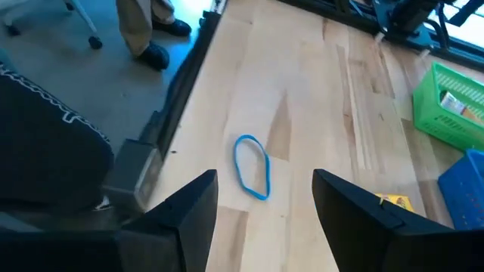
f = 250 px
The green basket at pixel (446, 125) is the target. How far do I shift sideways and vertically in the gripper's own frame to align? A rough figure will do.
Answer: 11 inches to the right and 2 inches down
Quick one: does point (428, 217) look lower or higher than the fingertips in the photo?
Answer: Lower
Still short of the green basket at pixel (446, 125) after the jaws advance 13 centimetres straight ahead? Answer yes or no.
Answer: Yes
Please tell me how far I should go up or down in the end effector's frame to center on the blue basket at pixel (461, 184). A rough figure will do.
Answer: 4 inches down
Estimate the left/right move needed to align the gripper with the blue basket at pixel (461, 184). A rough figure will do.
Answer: 10 inches to the right
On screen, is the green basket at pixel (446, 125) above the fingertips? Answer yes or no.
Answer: Yes
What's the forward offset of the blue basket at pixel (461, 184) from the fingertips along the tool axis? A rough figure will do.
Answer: Roughly 6 inches
